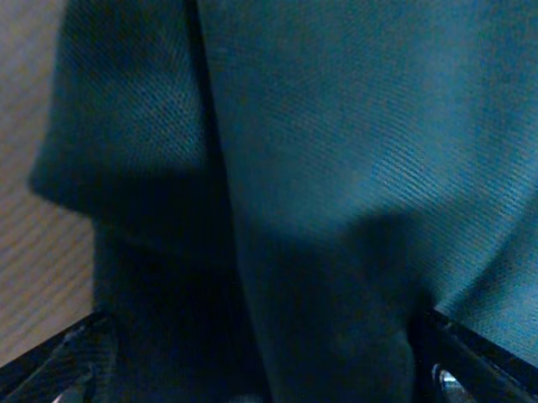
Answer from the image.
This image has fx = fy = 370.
What tool-frame translation puts the tip on the dark fabric at pixel (408,121)? In cm, please.
3.9 centimeters to the right; 4.9 centimeters up; 2.5 centimeters forward.
